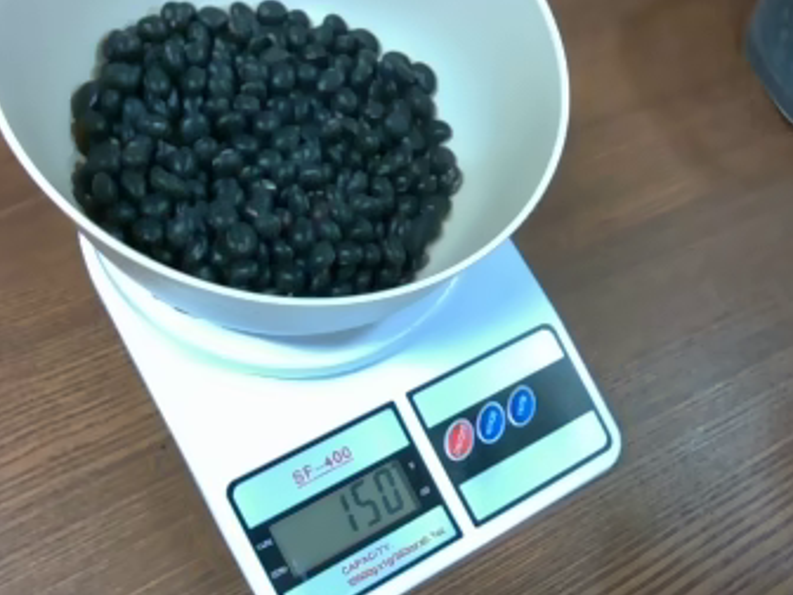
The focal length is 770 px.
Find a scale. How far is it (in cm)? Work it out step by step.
Pixel: (388, 437)
Endpoints: (182, 451), (527, 268)
Span in pixels = √((527 - 182)² + (451 - 268)²) = 391 px
True span ≈ 14.8 cm
Distance = focal length · true span / span in pixels = 770 · 14.8 / 391 = 29.1 cm
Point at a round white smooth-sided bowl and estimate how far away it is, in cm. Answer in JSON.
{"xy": [475, 31], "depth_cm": 26.9}
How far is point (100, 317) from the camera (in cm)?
28.6
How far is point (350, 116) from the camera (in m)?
0.28
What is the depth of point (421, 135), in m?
0.28
